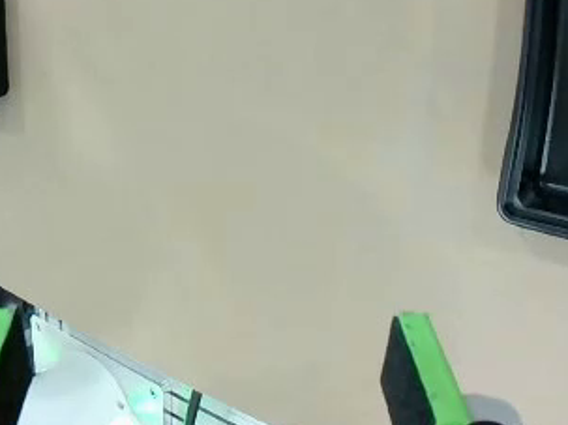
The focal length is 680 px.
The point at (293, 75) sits 37.9 centimeters from the camera.
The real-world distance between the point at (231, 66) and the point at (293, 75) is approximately 4.5 centimeters.
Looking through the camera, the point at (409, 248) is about 36.7 centimeters away.
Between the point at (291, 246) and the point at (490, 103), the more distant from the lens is the point at (291, 246).
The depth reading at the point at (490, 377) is 35.8 centimeters.
